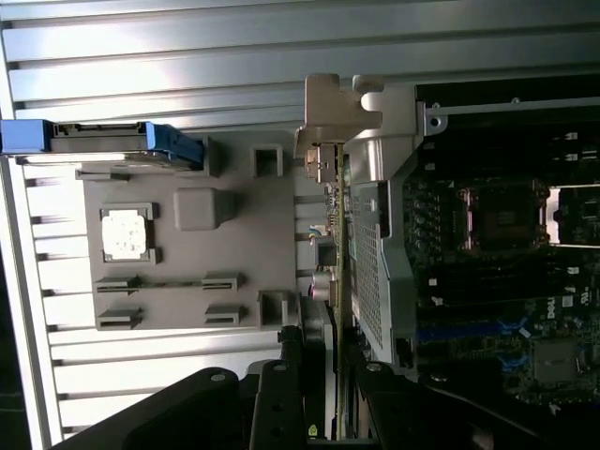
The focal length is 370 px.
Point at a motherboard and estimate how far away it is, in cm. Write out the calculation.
Pixel: (501, 201)
Edges: (501, 127), (501, 382)
Span in the image = 382 - 127 = 255 px
Actual span ≈ 27.3 cm
Depth = focal length × actual span / span in the image = 370 × 27.3 / 255 = 39.6 cm
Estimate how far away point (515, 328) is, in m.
0.391
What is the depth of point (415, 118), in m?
0.222
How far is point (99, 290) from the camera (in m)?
0.367
